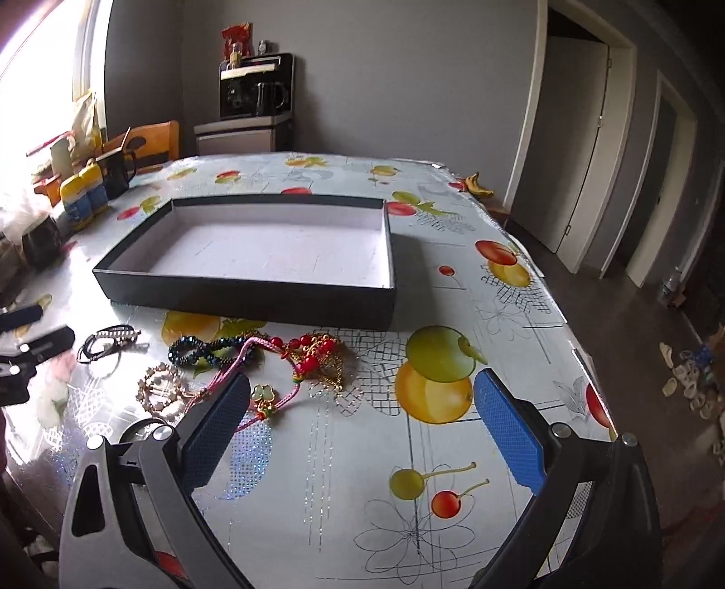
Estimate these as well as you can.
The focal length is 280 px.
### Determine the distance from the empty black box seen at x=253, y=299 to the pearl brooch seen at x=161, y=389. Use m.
0.100

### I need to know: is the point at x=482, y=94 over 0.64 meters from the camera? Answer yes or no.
Yes.

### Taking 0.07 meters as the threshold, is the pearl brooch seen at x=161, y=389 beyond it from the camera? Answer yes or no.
Yes.

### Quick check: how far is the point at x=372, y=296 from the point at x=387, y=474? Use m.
0.115

